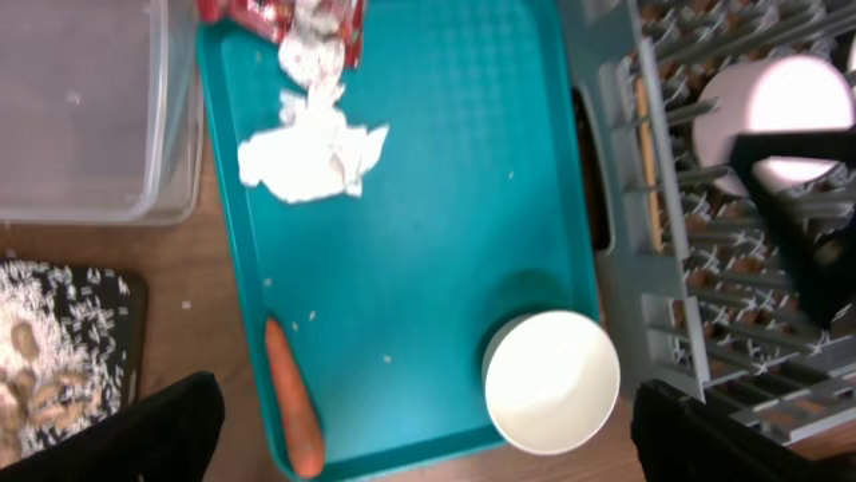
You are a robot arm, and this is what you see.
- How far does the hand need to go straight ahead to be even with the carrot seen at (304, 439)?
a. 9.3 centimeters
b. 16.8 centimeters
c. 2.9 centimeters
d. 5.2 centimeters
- b
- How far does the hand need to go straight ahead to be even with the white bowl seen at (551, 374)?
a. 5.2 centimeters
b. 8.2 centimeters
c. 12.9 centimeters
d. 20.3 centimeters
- d
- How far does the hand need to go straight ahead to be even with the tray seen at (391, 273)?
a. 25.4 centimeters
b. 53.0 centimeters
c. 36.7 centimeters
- a
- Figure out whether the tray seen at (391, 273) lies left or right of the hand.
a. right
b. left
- b
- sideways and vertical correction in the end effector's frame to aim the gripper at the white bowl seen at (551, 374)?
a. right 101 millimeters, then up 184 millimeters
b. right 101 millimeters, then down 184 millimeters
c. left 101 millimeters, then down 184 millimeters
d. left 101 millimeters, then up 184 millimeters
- b
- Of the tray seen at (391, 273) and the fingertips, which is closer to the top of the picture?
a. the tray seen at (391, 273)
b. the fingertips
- a
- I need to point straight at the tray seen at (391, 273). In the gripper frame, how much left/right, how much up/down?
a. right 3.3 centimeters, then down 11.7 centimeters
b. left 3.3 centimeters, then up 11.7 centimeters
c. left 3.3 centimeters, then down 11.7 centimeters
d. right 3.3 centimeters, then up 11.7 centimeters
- c
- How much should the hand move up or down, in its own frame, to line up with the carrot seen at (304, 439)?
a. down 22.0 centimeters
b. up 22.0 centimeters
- a
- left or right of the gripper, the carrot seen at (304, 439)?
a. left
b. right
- a
